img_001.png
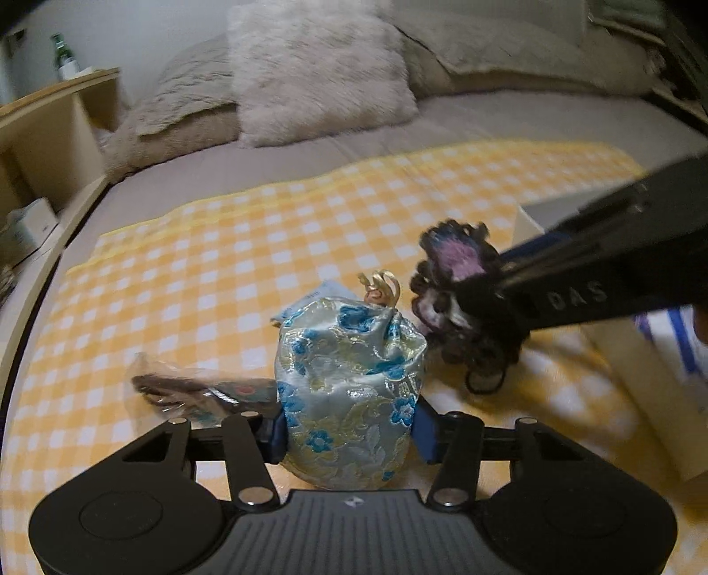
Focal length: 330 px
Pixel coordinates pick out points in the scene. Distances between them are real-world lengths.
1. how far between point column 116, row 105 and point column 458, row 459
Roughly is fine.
About 1202 mm, straight-line.
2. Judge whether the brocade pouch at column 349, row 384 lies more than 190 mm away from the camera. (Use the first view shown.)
No.
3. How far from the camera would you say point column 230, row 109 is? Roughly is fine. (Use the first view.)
About 568 mm.
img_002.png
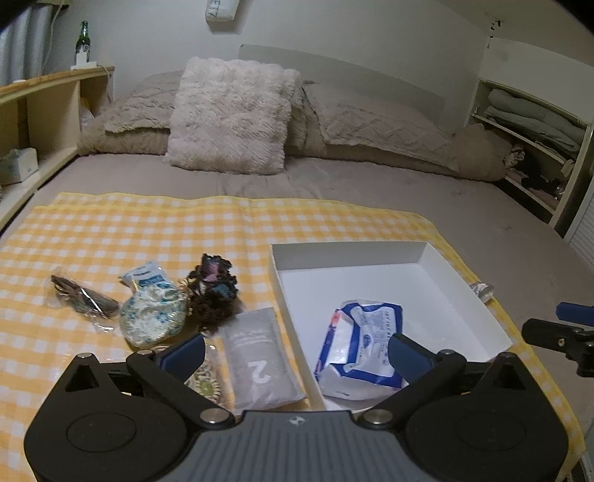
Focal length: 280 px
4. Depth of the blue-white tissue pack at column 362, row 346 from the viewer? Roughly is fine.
That's 273 mm.
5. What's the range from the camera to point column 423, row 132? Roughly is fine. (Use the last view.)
1016 mm.
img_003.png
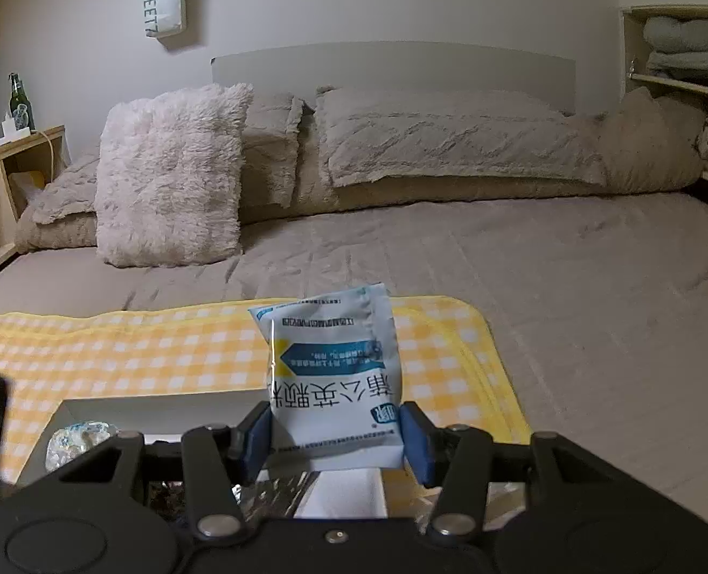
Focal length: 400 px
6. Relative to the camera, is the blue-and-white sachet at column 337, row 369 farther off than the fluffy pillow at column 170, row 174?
No.
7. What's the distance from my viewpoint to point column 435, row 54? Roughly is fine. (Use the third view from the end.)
It's roughly 624 mm from the lens.
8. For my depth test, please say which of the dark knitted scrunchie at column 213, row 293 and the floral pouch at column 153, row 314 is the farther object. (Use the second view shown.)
Farther: the dark knitted scrunchie
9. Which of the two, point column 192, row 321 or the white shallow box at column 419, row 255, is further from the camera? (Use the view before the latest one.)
The white shallow box at column 419, row 255 sits farther back.
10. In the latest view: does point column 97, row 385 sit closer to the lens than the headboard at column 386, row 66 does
Yes.
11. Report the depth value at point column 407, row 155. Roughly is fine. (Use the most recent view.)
Maybe 828 mm.
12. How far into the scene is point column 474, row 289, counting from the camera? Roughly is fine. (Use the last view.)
About 554 mm.
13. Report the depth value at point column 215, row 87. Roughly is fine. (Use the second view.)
Roughly 634 mm.
